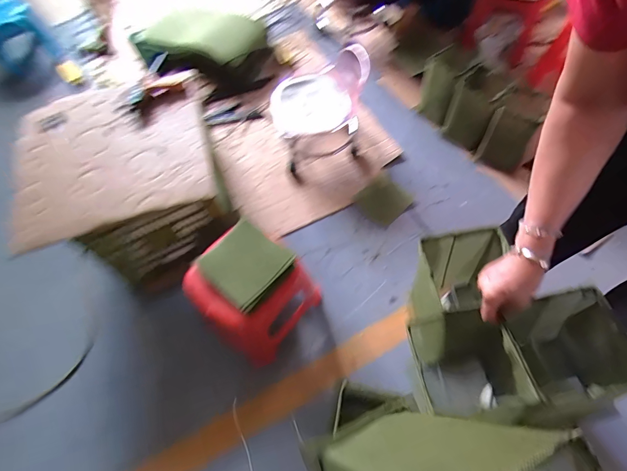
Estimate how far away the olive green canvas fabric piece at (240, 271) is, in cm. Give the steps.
Opposite edges: (284, 246), (231, 304)
Actual span ≈ 20.0 cm
Span in pixels = √((284 − 231)² + (304 − 246)²) = 79 px
Focal length ≈ 340 px
Depth = focal length × actual span ÷ span in pixels = 340 × 20.0 ÷ 79 = 86.1 cm
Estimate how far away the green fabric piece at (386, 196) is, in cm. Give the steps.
Opposite edges: (363, 216), (399, 184)
Actual span ≈ 18.1 cm
Span in pixels = √((399 − 363)² + (216 − 184)²) = 48 px
Depth = focal length × actual span ÷ span in pixels = 340 × 18.1 ÷ 48 = 128.2 cm
